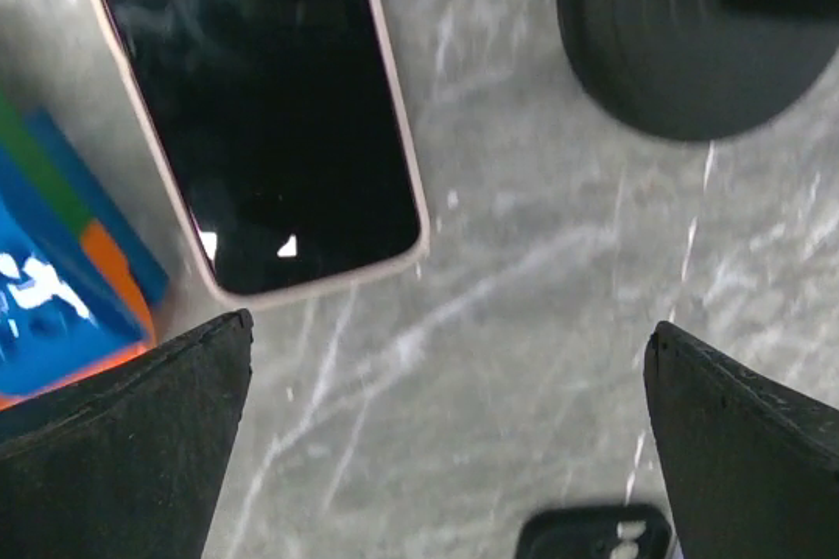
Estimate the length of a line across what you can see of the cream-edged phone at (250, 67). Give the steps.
Physical span: about 7.6 cm
Opposite edges: (130, 98), (388, 33)
Apparent span = sqrt((388 - 130)^2 + (98 - 33)^2) = 266 px
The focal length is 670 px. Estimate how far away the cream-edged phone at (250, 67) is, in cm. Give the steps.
Distance = focal length * physical span / apparent span = 670 * 7.6 / 266 = 19.1 cm
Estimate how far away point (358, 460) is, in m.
0.271
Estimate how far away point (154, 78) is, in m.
0.189
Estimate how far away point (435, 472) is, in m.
0.283
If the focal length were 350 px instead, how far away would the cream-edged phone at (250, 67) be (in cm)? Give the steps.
Distance = focal length * physical span / apparent span = 350 * 7.6 / 266 = 10.0 cm
